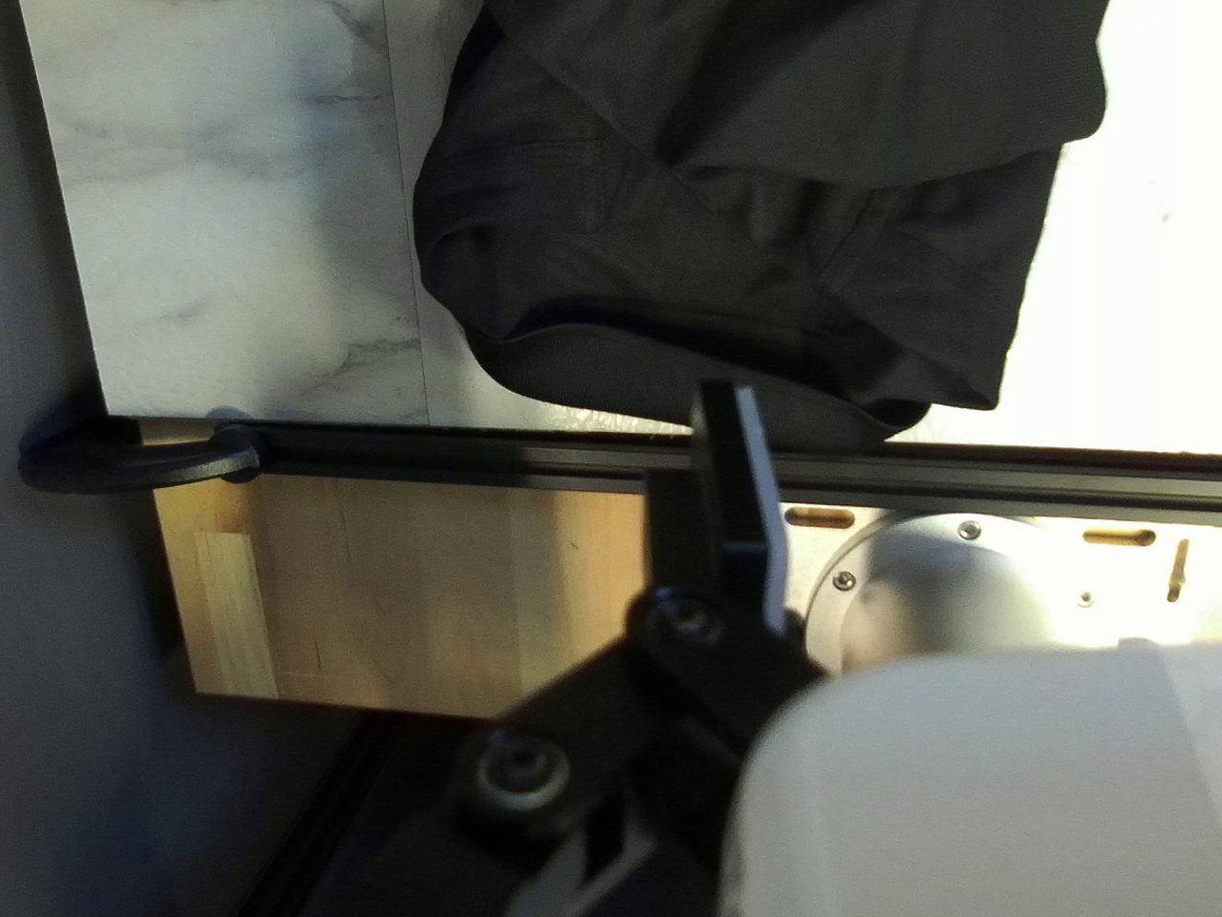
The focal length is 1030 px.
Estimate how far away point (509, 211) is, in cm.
35.1
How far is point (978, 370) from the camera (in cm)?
36.1
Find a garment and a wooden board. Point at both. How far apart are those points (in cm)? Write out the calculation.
Garment: pixel (777, 80), depth ≈ 33.3 cm
Wooden board: pixel (378, 594), depth ≈ 50.6 cm
Offset across the image ≈ 25.7 cm
Depth offset = 50.6 − 33.3 = 17.3 cm
Distance = √(offset across the image² + depth offset²) = √(25.7² + 17.3²) = 31.0 cm
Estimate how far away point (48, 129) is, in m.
0.433
